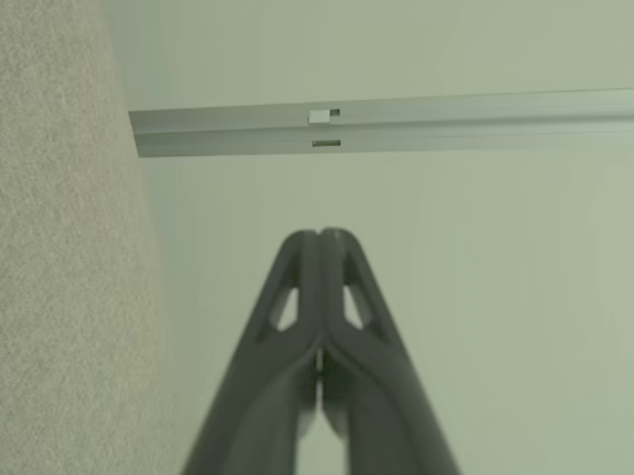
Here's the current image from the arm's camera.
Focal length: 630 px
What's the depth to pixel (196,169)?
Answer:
28.1 in
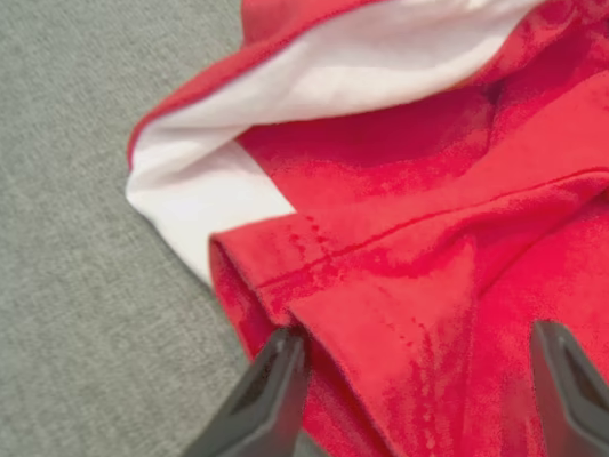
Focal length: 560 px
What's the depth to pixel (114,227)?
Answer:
5.5 in
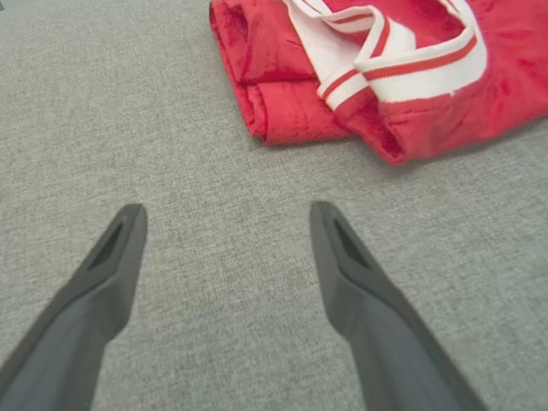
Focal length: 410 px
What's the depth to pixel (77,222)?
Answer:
5.9 in
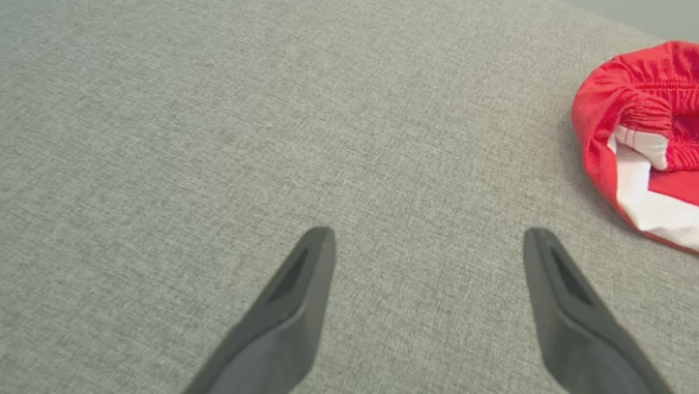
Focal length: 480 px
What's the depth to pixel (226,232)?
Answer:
6.7 in
